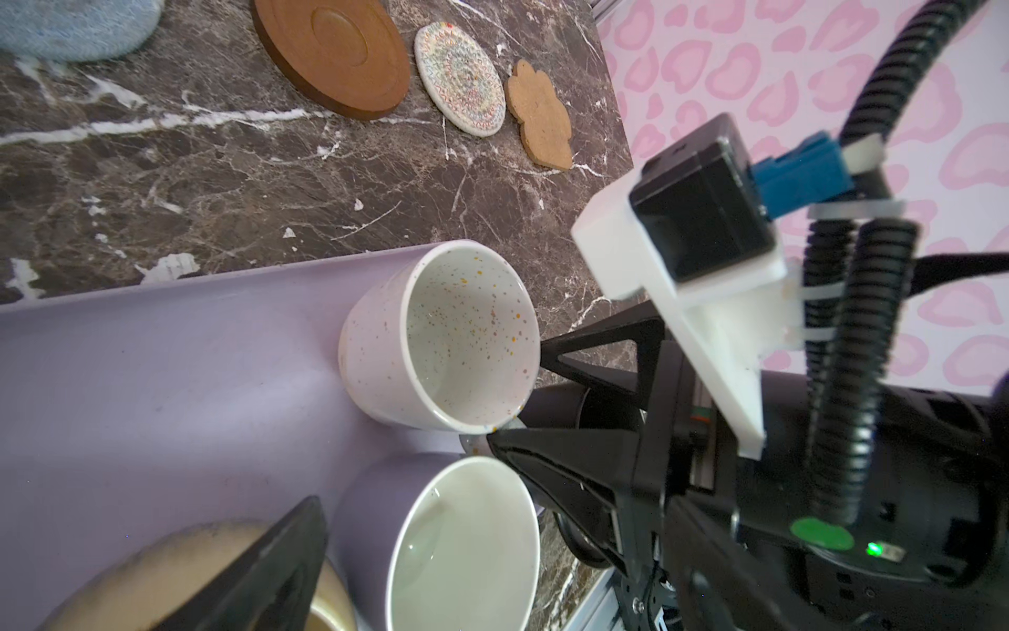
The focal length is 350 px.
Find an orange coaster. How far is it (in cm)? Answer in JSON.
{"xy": [334, 42], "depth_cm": 25.4}
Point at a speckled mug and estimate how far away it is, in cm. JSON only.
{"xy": [453, 316], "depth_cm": 24.1}
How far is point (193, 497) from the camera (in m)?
0.17
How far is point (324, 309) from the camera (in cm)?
21.9
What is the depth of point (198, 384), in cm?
17.3
